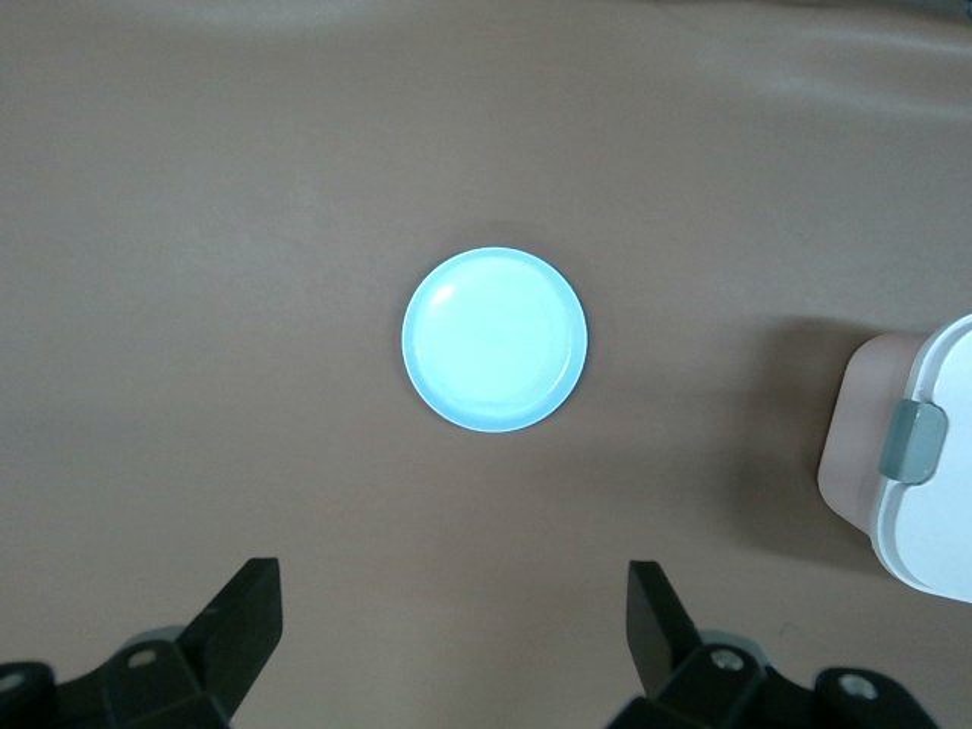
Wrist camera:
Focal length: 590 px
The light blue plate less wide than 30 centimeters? yes
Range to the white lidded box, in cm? roughly 46.7 centimeters
